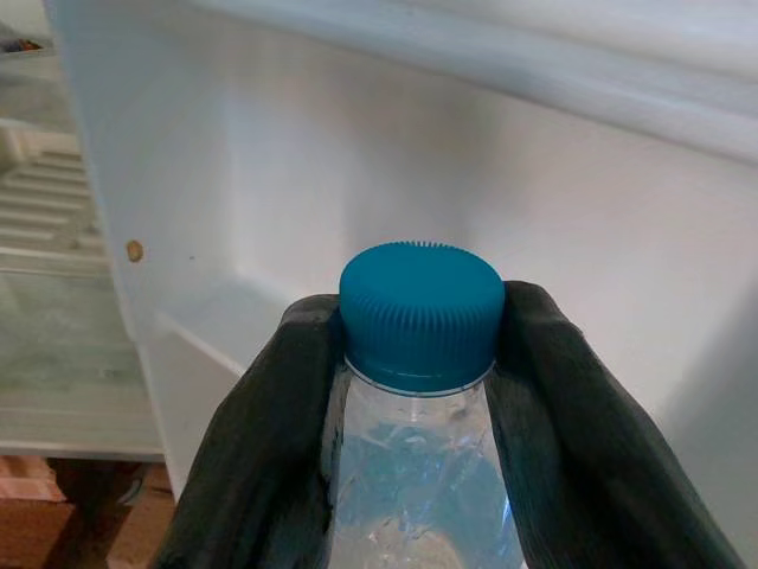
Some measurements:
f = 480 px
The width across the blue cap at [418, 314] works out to 2.7 centimeters.
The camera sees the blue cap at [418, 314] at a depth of 7.4 centimeters.
